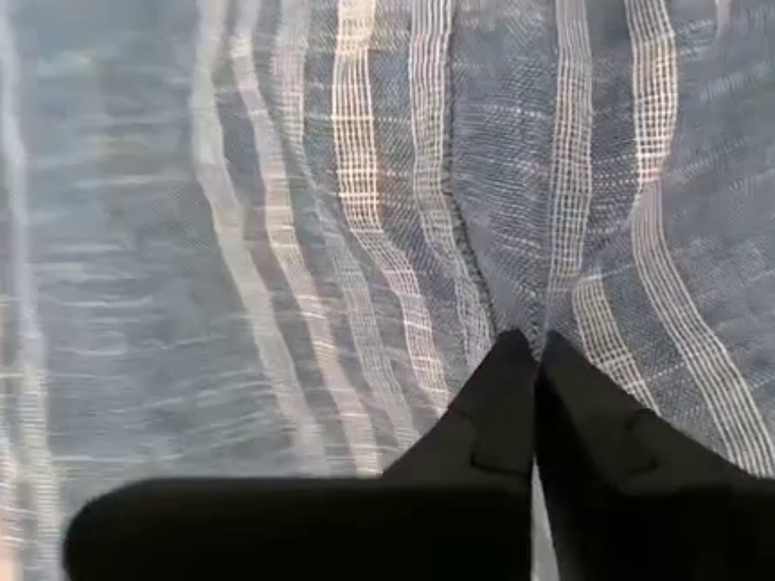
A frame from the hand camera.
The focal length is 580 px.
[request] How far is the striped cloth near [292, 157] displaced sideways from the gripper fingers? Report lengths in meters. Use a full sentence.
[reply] Taken left-right from the claw, the striped cloth near [292, 157] is located 0.060 meters to the left.
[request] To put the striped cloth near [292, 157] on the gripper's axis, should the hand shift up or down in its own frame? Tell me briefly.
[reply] Shift up.
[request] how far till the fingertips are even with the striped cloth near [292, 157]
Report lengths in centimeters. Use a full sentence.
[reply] Along where the gripper points, the separation between its tips and the striped cloth near [292, 157] is 6.2 centimeters.
